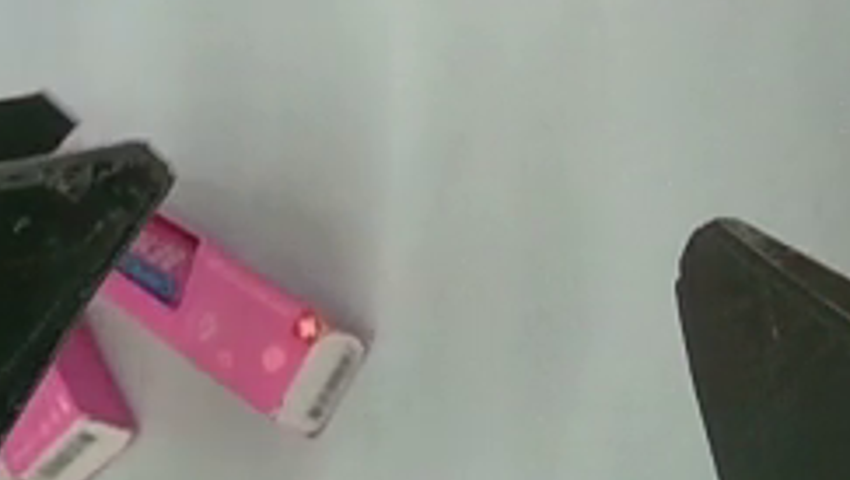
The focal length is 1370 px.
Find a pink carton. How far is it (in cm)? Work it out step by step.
Position in the image: (253, 338)
Edge pixels: (205, 369), (265, 283)
Size in the image = sqrt((265 - 205)**2 + (369 - 283)**2) = 105 px
Actual size ~ 3.5 cm
Distance from the camera = focal length * actual size / size in the image = 1370 * 3.5 / 105 = 45.7 cm
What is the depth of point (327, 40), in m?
0.526
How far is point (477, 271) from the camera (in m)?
0.453
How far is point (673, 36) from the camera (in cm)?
44.8
